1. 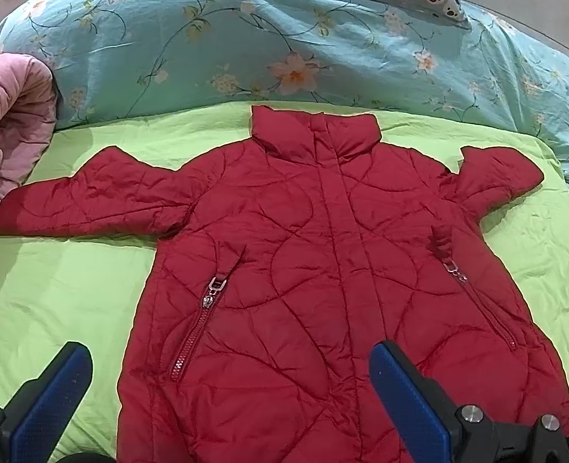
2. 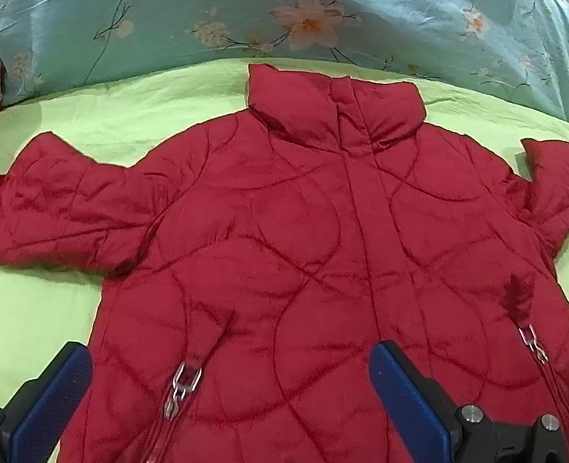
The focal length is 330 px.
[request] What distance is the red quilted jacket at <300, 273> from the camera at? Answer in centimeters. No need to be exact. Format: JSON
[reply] {"answer_cm": 28}
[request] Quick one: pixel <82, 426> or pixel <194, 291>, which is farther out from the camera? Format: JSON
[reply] {"answer": "pixel <194, 291>"}
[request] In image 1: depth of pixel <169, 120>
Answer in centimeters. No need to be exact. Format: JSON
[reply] {"answer_cm": 66}
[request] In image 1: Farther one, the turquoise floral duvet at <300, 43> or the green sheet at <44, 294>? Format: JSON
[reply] {"answer": "turquoise floral duvet"}
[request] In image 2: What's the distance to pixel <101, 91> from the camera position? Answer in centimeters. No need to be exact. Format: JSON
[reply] {"answer_cm": 45}
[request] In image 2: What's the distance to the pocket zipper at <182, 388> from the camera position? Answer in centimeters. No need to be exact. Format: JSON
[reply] {"answer_cm": 21}
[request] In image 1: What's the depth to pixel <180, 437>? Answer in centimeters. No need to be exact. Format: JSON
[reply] {"answer_cm": 23}
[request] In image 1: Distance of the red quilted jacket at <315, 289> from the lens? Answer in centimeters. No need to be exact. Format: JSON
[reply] {"answer_cm": 39}
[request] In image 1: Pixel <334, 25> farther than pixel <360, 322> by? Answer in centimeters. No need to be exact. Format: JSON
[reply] {"answer_cm": 25}
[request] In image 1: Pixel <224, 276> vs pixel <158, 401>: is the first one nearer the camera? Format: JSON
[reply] {"answer": false}
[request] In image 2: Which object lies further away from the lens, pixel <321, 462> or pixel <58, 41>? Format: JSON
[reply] {"answer": "pixel <58, 41>"}
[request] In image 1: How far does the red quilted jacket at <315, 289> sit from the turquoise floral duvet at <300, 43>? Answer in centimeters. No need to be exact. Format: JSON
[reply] {"answer_cm": 51}
